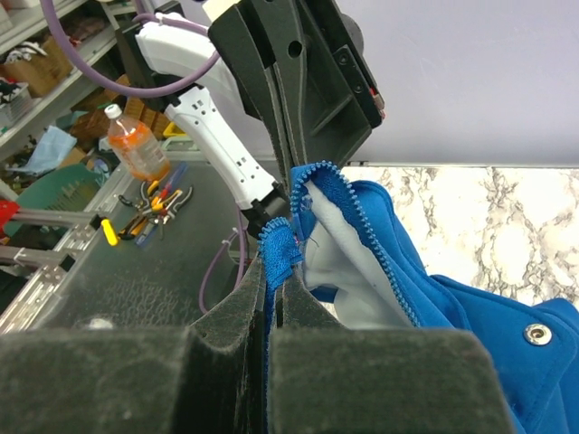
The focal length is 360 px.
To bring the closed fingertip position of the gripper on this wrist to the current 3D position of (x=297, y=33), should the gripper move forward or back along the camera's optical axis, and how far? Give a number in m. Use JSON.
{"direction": "forward", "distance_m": 0.027}

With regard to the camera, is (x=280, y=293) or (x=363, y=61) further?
(x=363, y=61)

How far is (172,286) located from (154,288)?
0.039 meters

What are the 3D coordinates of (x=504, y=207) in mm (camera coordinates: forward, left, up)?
(645, -389, 22)

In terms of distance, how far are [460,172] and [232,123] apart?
0.525 m

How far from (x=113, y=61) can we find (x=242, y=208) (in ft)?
8.509

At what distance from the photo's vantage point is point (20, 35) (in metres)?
1.853

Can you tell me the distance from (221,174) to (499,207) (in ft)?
1.652

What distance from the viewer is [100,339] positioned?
0.033m

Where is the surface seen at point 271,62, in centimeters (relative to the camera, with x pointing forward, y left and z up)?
(18.7, 1.1, 8.3)

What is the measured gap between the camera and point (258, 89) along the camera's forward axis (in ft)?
0.617

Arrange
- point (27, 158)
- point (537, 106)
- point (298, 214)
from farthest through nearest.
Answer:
1. point (27, 158)
2. point (537, 106)
3. point (298, 214)

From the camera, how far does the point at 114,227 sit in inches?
32.58

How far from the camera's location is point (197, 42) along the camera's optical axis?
1.276ft

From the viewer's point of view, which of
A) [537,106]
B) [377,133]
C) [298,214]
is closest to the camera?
[298,214]

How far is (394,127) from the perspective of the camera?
0.749 meters

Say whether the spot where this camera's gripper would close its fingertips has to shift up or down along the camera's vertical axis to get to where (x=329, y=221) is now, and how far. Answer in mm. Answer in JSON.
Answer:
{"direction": "up", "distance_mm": 18}

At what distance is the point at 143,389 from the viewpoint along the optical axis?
0.030 metres

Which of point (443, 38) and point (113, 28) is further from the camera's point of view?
point (113, 28)

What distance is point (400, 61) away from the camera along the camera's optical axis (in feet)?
2.097

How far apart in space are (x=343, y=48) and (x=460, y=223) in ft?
1.748

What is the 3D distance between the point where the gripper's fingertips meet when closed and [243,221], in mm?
590

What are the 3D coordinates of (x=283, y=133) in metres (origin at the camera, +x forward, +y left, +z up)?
(0.173, 0.004, 0.042)

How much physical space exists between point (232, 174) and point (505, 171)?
541 millimetres

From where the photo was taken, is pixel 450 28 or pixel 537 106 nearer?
pixel 450 28

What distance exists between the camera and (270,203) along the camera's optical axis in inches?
22.32

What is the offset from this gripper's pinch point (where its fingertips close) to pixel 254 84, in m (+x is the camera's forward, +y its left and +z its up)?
(0.040, 0.014, 0.092)
